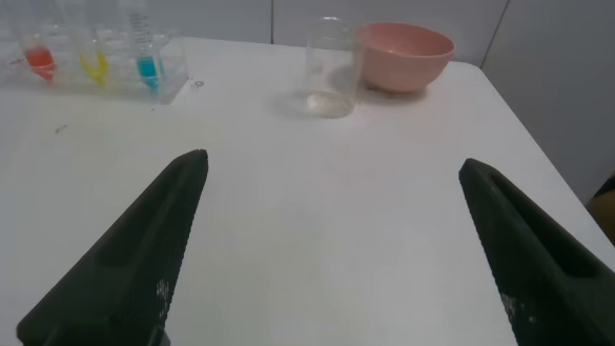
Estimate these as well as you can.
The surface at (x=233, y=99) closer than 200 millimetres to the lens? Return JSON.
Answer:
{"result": false}
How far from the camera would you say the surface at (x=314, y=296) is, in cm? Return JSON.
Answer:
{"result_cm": 24.9}
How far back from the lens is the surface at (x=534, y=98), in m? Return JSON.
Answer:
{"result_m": 0.678}
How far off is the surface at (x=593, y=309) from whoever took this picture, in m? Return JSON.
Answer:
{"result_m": 0.067}
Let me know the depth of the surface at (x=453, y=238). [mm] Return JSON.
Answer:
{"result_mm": 302}
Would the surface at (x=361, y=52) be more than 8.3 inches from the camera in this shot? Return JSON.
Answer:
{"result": true}
